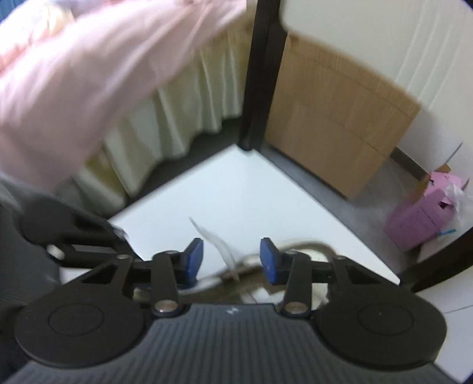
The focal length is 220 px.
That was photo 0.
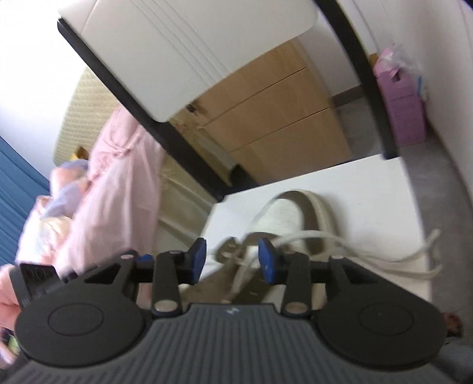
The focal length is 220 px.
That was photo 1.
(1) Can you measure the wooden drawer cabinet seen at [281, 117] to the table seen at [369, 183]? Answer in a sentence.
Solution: The Euclidean distance from the wooden drawer cabinet seen at [281, 117] to the table seen at [369, 183] measures 47 cm.
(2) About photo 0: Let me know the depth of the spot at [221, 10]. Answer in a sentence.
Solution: Along the camera's viewing axis, the spot at [221, 10] is 43 cm out.
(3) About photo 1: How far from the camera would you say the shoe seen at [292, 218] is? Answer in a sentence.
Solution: The z-distance from the camera to the shoe seen at [292, 218] is 22 cm.
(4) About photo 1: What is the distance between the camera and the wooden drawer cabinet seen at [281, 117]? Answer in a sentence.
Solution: Looking through the camera, the wooden drawer cabinet seen at [281, 117] is about 65 cm away.
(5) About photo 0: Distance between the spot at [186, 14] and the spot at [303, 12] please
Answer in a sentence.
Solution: The distance of the spot at [186, 14] from the spot at [303, 12] is about 37 cm.
